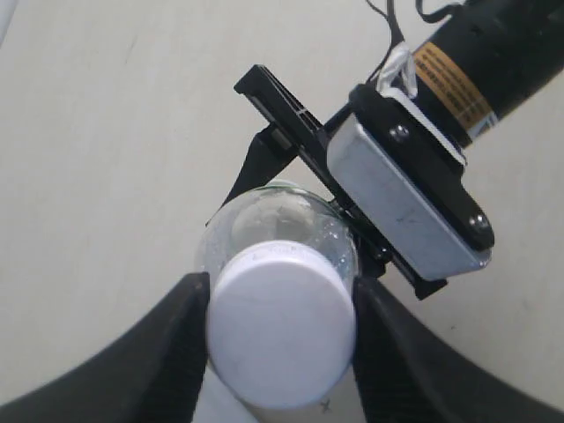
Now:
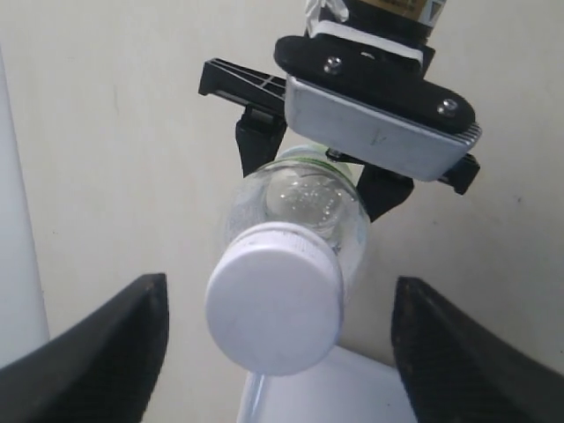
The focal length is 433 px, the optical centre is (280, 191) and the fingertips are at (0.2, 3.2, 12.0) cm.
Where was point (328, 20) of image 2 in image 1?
[399, 90]
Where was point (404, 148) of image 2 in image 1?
[425, 239]
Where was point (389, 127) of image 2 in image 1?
[423, 214]
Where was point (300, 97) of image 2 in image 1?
[357, 146]
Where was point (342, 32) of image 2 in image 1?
[411, 108]
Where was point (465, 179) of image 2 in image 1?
[429, 288]
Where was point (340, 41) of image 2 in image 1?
[407, 115]
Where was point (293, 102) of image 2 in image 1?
[347, 146]
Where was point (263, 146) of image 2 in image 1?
[270, 167]
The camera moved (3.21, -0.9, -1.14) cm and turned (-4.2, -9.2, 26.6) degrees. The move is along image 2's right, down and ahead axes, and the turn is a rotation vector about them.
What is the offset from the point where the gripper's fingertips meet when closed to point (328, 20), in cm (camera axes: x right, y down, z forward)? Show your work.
Same point in image 1: (399, 90)
Lens distortion: small
Without the rotation = (399, 90) rotated by (4.2, 9.2, -26.6) degrees = (408, -12)
Shift in x = 408 − 328 = 80 px
Pixels from centre = 408 − 280 = 128 px
Depth = (focal length × move right − pixels from centre × move ahead) / shift = (433 × 3.21 − 128 × (-1.14)) / 80 = (1389.93 − (-145.92)) / 80 = 1535.85 / 80 = 19.2 cm
Right of the camera = (x − centre x) × depth / focal length = (328 − 280) × 19.2 / 433 = 2.1 cm
Down from the camera = (y − centre y) × depth / focal length = (20 − 191) × 19.2 / 433 = -7.6 cm
Offset = (right, down, depth) − fingertips = (2.1, -7.6, 19.2) − (0.2, 3.2, 12.0) = (1.9, -10.8, 7.2) cm
Would closing now pinch that exact spot? no
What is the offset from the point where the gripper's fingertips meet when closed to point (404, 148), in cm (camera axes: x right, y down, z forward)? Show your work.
Same point in image 1: (425, 239)
Lens distortion: small
Without the rotation = (425, 239) rotated by (4.2, 9.2, -26.6) degrees = (504, 119)
Shift in x = 504 − 404 = 100 px
Pixels from centre = 504 − 280 = 224 px
Depth = (focal length × move right − pixels from centre × move ahead) / shift = (433 × 3.21 − 224 × (-1.14)) / 100 = (1389.93 − (-255.36)) / 100 = 1645.29 / 100 = 16.5 cm
Right of the camera = (x − centre x) × depth / focal length = (404 − 280) × 16.5 / 433 = 4.7 cm
Down from the camera = (y − centre y) × depth / focal length = (148 − 191) × 16.5 / 433 = -1.6 cm
Offset = (right, down, depth) − fingertips = (4.7, -1.6, 16.5) − (0.2, 3.2, 12.0) = (4.5, -4.8, 4.5) cm
Would closing now pinch that exact spot? no
